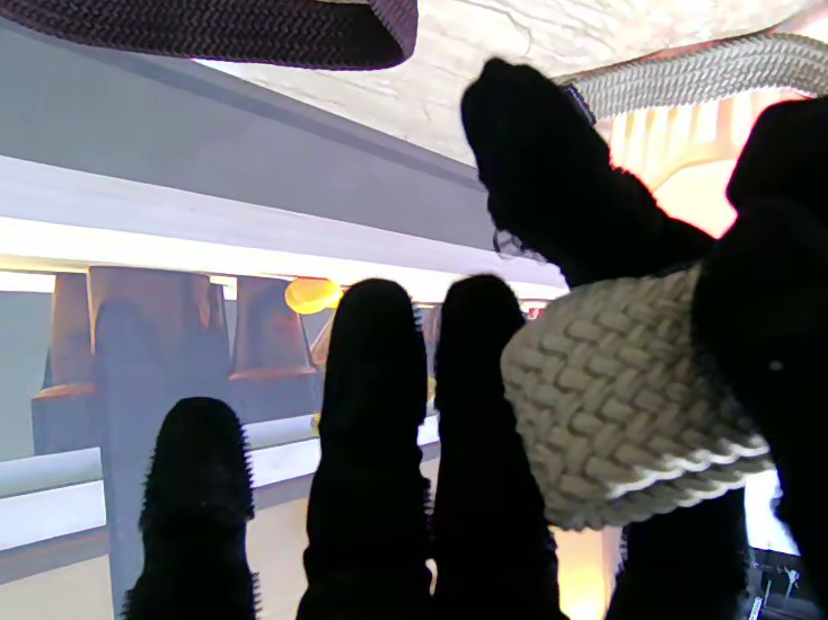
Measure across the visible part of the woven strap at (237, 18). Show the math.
Physical span ≈ 18.4 cm
Edge pixels: (7, 18), (416, 18)
Span in the image = 416 − 7 = 409 px
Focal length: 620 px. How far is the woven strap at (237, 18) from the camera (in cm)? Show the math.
Distance from the camera = focal length × physical span / span in the image = 620 × 18.4 / 409 = 27.9 cm
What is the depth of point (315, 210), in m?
0.484
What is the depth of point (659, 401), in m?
0.085
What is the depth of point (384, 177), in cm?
54.9
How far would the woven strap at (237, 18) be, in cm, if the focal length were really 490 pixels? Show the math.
Distance from the camera = focal length × physical span / span in the image = 490 × 18.4 / 409 = 22.0 cm
